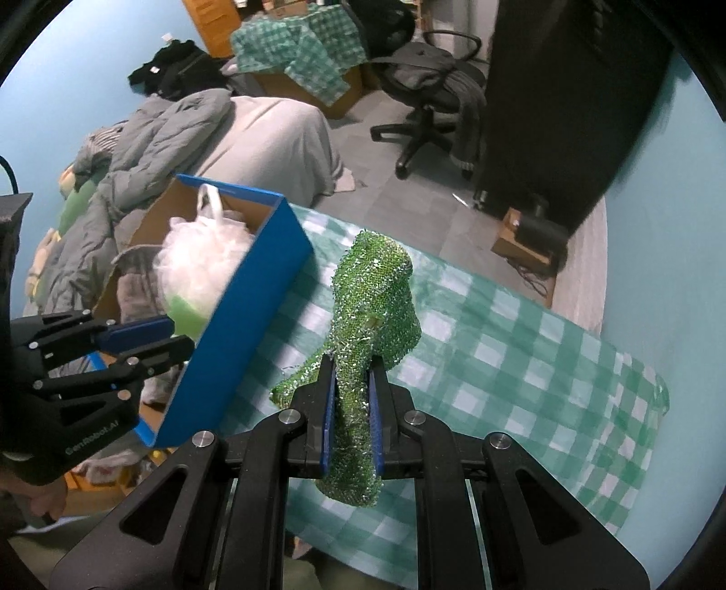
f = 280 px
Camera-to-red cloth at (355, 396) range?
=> I don't see any red cloth in this image.
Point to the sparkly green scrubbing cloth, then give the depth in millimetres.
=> (376, 295), 112 mm
